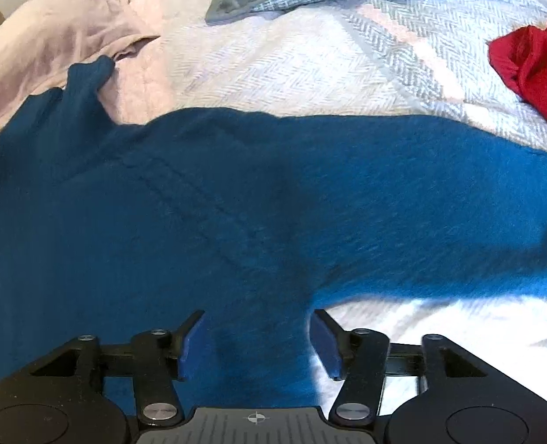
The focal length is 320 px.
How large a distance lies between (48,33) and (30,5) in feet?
0.662

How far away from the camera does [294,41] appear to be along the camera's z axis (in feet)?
1.074

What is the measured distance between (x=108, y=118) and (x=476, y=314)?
14.45 inches

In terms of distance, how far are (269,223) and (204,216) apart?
4.8 cm

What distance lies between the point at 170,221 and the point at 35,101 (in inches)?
12.13

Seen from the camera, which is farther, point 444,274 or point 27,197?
point 27,197

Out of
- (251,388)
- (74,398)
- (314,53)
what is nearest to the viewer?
(74,398)

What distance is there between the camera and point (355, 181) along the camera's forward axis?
0.226 metres

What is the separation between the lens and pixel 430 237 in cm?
19.7

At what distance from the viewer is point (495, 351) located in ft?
0.518

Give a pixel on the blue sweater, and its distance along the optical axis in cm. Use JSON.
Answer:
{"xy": [178, 206], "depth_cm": 24.0}

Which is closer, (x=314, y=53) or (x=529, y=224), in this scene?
(x=529, y=224)

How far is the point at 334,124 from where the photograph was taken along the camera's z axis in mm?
258

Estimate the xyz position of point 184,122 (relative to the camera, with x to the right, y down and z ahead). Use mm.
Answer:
(-80, -93, 288)

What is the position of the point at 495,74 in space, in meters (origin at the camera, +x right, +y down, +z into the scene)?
(0.244, -0.163, 0.271)

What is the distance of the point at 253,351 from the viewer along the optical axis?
0.179 meters

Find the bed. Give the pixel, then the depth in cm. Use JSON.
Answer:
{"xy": [279, 48], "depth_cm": 32.6}

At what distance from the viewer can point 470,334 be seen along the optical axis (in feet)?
0.546

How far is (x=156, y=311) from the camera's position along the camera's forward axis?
0.200 metres
